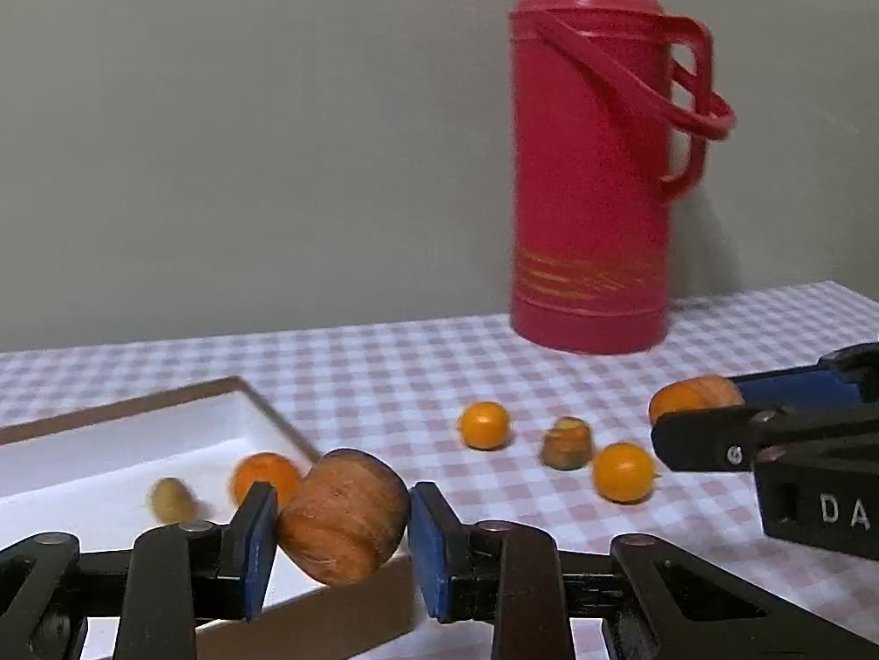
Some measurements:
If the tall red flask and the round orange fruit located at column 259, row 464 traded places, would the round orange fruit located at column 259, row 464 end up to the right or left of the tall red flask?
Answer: right
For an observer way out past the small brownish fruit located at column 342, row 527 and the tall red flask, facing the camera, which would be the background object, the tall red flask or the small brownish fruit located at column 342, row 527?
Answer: the small brownish fruit
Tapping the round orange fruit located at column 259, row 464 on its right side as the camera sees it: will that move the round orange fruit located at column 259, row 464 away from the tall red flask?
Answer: yes
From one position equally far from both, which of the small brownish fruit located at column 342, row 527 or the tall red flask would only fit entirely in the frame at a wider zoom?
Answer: the tall red flask
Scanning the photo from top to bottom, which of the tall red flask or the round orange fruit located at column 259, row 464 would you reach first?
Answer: the tall red flask
